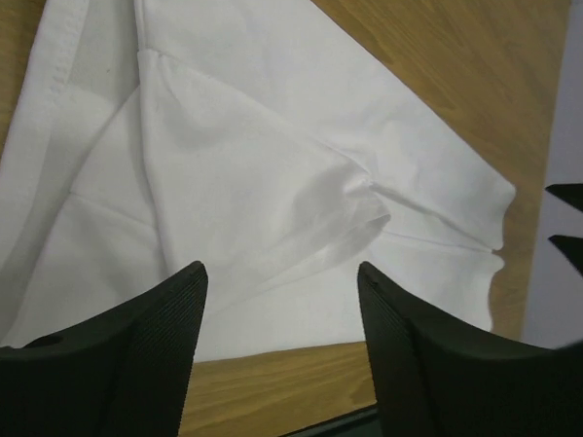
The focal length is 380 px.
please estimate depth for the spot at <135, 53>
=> Approximately 185 mm
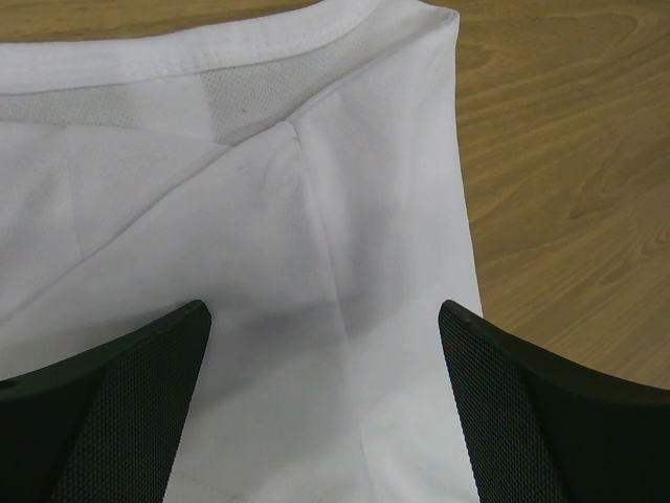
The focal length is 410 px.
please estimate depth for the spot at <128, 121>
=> Approximately 134 mm
